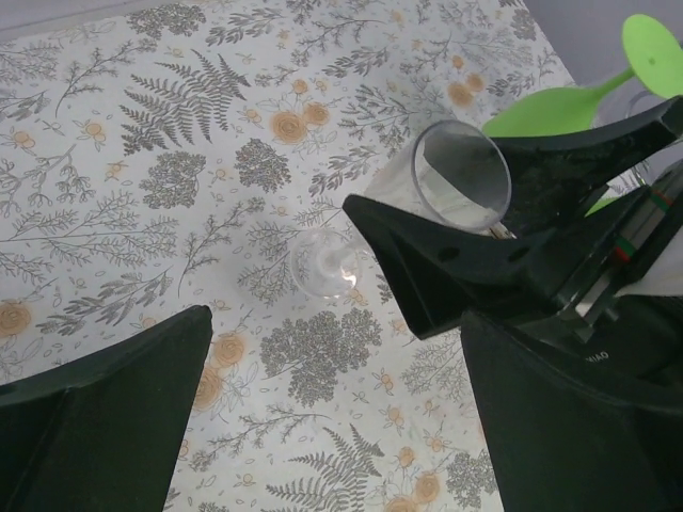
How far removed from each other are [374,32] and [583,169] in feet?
1.517

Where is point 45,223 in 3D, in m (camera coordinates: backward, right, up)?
(-0.360, -0.262, 0.033)

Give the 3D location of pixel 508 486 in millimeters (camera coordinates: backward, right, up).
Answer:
(-109, 44, -60)

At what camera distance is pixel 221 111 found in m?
0.444

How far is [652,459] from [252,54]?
515 millimetres

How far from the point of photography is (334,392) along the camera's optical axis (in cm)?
41.8

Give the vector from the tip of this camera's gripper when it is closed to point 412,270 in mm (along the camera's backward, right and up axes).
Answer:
(-39, 35, 14)

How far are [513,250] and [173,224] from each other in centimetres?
34.7

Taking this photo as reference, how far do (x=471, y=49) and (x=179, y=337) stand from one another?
0.639 m

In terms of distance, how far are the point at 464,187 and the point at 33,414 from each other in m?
0.197

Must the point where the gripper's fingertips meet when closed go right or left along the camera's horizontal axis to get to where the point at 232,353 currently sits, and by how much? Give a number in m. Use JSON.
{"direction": "left", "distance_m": 0.102}

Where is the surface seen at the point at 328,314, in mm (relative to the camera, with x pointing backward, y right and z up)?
(-434, -17, -55)

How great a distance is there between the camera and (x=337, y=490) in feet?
1.299

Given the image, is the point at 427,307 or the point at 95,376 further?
the point at 427,307

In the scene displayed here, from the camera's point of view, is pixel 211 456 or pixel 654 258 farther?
pixel 211 456

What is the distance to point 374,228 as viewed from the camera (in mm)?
200

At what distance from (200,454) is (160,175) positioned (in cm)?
26.4

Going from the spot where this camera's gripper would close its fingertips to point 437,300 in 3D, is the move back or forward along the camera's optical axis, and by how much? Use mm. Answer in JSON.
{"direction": "forward", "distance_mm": 32}

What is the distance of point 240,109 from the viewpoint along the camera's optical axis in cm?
45.3

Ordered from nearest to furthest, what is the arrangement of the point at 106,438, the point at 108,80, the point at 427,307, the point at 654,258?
1. the point at 106,438
2. the point at 654,258
3. the point at 427,307
4. the point at 108,80

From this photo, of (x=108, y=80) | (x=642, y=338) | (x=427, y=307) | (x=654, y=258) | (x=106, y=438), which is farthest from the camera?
(x=108, y=80)

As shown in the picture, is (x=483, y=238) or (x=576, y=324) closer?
(x=576, y=324)

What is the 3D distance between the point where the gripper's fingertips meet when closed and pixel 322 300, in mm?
288

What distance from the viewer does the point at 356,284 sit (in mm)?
454

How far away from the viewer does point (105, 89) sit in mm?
405

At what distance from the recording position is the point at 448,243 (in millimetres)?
160

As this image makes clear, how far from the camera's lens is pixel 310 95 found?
490mm
